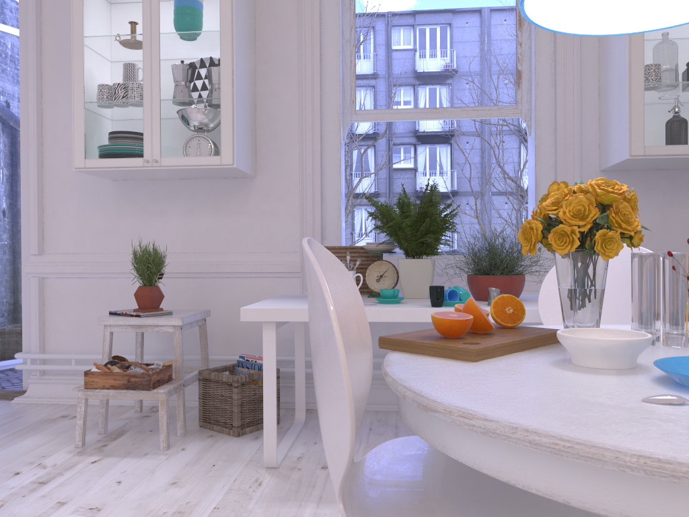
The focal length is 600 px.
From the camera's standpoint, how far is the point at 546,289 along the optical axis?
194cm

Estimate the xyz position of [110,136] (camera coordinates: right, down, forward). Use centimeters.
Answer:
(-114, -59, 291)

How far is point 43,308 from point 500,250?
8.31ft

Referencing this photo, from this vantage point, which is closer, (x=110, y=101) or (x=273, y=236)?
(x=110, y=101)

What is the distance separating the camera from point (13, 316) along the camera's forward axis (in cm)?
425

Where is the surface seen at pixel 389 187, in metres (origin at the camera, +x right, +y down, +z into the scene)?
(0.49, -0.77, 6.50)

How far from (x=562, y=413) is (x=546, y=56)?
2833 millimetres

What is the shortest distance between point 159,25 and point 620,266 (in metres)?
2.33

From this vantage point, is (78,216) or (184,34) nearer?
(184,34)

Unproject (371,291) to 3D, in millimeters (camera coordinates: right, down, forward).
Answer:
(131, 160, 2874)

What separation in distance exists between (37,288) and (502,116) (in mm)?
2733

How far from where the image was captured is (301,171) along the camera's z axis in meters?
3.19

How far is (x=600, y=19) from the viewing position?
64.0 inches

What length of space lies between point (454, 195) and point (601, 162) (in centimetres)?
341

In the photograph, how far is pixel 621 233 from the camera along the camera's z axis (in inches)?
48.3

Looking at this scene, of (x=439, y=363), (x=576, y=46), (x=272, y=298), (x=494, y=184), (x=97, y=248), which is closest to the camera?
(x=439, y=363)

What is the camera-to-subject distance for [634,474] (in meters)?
0.56

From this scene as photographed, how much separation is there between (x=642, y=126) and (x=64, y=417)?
3095 mm

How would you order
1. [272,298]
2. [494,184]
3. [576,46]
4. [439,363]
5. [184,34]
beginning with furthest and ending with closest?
[494,184] → [576,46] → [184,34] → [272,298] → [439,363]

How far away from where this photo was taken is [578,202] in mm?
1189

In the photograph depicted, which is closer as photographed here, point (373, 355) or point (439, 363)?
point (439, 363)

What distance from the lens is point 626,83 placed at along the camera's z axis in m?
2.68

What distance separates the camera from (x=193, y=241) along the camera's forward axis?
328cm
